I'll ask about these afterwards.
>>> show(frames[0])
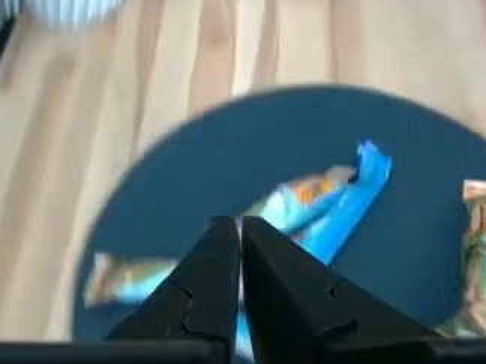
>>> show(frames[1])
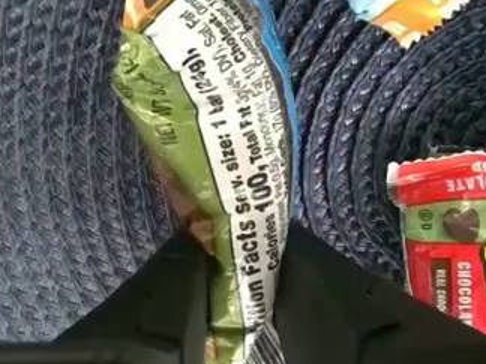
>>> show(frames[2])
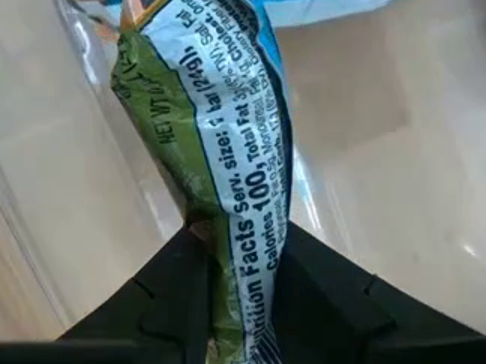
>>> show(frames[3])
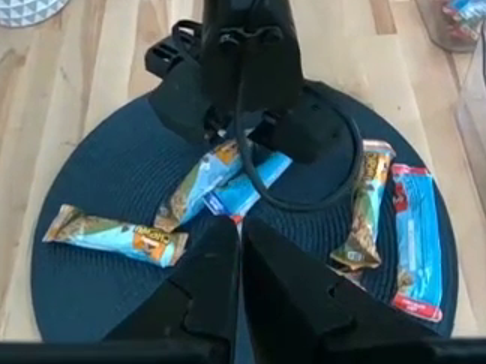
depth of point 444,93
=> roughly 20.4 in
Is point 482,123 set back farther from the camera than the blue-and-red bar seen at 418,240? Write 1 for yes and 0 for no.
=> 1
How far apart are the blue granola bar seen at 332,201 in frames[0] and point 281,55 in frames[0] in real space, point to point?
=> roughly 7.0 in
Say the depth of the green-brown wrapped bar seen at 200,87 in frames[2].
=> roughly 3.0 in
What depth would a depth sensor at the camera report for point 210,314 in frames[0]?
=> roughly 2.5 in
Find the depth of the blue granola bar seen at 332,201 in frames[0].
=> roughly 15.2 in
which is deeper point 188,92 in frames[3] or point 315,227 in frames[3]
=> point 315,227 in frames[3]
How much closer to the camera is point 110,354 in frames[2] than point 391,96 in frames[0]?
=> 16.3 in
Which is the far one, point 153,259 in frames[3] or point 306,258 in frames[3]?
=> point 153,259 in frames[3]
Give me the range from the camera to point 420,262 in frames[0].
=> roughly 14.8 in
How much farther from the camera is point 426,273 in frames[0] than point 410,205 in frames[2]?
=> 6.6 in
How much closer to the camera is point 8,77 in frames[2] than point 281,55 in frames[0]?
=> 12.2 in
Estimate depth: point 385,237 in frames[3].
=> roughly 17.2 in
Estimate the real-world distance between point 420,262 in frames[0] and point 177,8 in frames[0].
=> roughly 14.5 in
